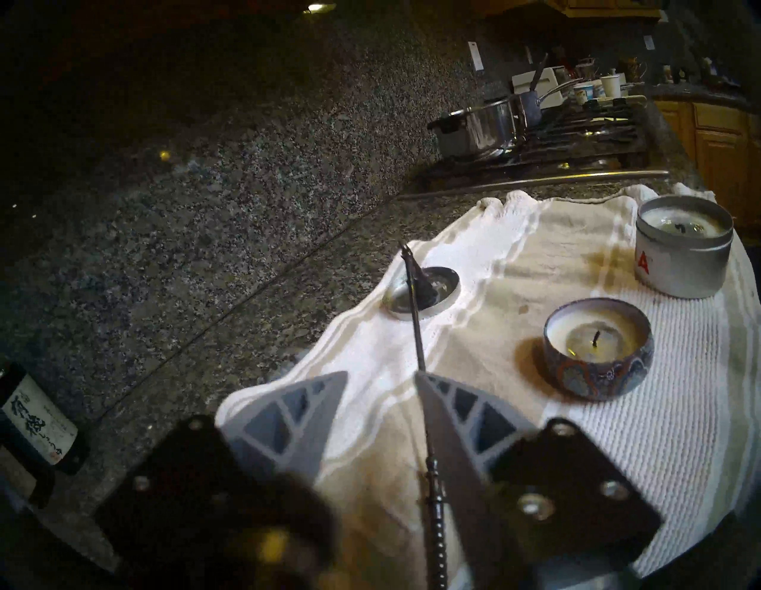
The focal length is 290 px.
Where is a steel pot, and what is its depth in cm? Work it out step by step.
Pixel: (471, 132)
Edges: (437, 141), (515, 120)
Apparent size = sqrt((515 - 437)^2 + (141 - 120)^2) = 81 px
True size: about 16.9 cm
Distance = focal length * true size / apparent size = 290 * 16.9 / 81 = 60.5 cm
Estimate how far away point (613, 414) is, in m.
0.138
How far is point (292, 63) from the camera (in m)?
0.492
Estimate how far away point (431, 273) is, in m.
0.317
